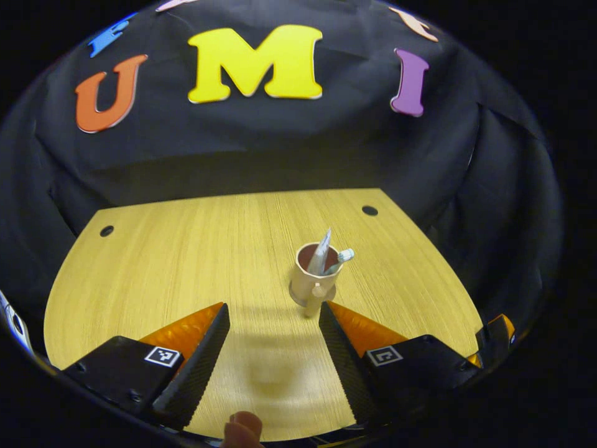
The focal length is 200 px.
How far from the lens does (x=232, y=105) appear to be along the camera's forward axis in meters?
0.338

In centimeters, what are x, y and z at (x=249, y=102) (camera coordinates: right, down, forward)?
(-9.6, -29.4, 34.0)

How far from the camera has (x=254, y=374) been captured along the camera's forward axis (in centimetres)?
22.0

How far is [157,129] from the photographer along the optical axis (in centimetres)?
33.7

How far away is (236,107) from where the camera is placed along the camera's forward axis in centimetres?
34.2

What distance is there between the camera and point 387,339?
0.265 ft

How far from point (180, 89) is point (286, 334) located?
0.609 m

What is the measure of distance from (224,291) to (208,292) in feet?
0.097

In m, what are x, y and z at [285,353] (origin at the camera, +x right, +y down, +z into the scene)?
(-0.014, 0.238, 0.258)

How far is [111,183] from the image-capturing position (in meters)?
0.385

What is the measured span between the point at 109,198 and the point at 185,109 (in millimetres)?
405

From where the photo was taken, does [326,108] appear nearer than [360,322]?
No

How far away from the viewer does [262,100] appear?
0.340 meters

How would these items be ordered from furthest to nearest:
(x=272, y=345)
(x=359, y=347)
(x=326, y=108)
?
(x=326, y=108)
(x=272, y=345)
(x=359, y=347)

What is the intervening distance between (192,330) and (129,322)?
1.038 feet

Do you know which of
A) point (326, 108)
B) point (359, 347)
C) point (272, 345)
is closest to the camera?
point (359, 347)

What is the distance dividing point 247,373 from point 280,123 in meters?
0.539

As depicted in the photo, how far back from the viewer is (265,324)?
0.288 m

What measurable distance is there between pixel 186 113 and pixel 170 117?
0.043 meters

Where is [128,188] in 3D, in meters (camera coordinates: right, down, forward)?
(-0.486, -0.124, 0.411)

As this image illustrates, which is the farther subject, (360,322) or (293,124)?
(293,124)

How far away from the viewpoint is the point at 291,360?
0.819 ft
